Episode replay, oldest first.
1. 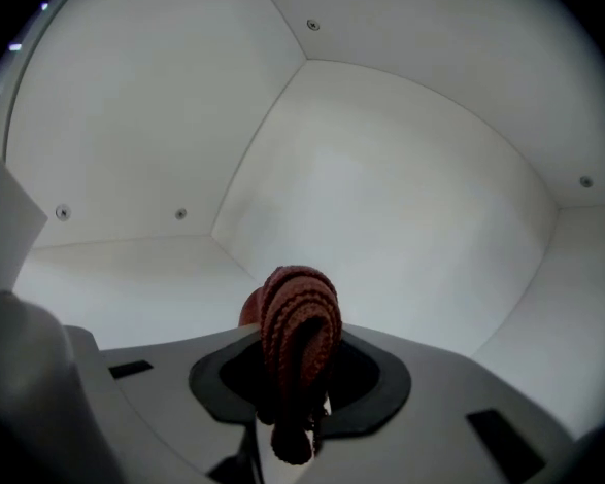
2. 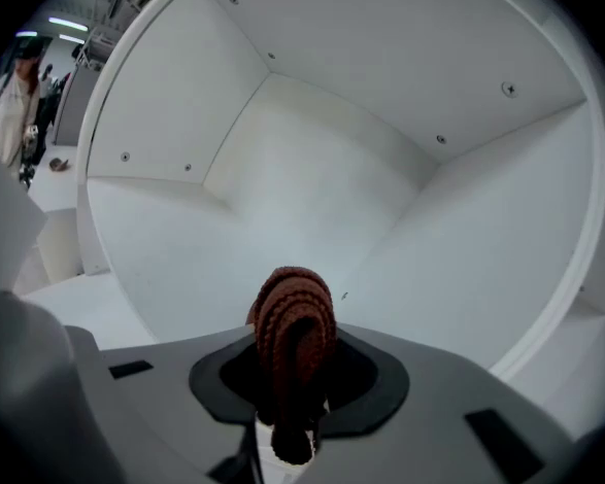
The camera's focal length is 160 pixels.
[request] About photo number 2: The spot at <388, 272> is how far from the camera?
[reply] Depth: 174 mm.
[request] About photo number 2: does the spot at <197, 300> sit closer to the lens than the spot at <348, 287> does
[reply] yes
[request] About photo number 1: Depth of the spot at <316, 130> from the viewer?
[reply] I'd say 155 mm.
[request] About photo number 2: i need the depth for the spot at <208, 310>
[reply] About 131 mm.
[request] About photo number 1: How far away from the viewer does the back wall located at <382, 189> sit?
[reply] The depth is 137 mm.
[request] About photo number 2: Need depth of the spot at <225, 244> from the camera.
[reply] Roughly 227 mm from the viewpoint.
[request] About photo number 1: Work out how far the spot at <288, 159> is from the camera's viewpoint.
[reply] The spot at <288, 159> sits about 169 mm away.
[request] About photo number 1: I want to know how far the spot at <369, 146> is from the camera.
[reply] Approximately 137 mm.
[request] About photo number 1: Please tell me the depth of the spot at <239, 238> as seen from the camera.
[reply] That's 200 mm.
